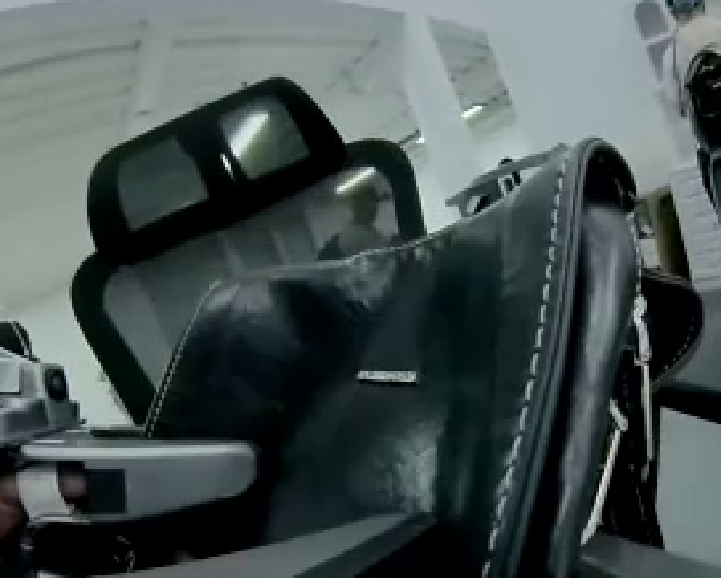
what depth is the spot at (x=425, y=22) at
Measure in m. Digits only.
2.522
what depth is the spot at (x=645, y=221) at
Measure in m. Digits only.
1.925
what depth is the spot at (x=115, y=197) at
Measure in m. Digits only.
0.523
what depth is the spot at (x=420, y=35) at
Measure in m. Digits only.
2.469
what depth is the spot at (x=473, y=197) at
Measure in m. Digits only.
1.968
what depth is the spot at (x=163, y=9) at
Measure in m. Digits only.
1.753
